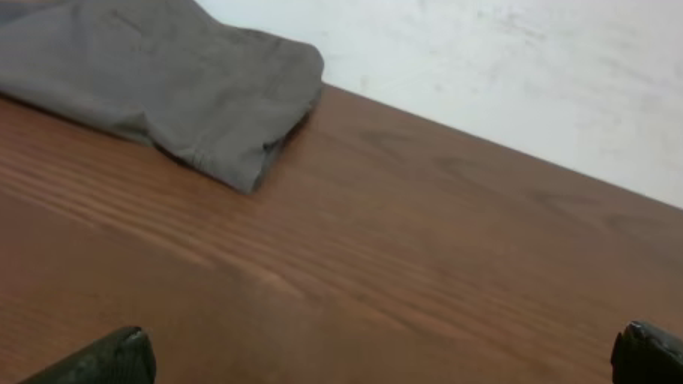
As for the point at (252, 210) and the white wall at (575, 42), the farther away is the white wall at (575, 42).
Given the point at (297, 231) and the point at (204, 321), the farther one from the lens is the point at (297, 231).
When the point at (356, 62) and the point at (305, 149) are compared by camera distance, the farther is the point at (356, 62).
The camera depth at the point at (255, 245) is 35.2 cm.
A string stretched from the white wall at (575, 42) to the point at (574, 336) would measure 33.3 cm.
Taking depth into account, the point at (252, 210) and the point at (305, 149) are 11.2 cm apart.
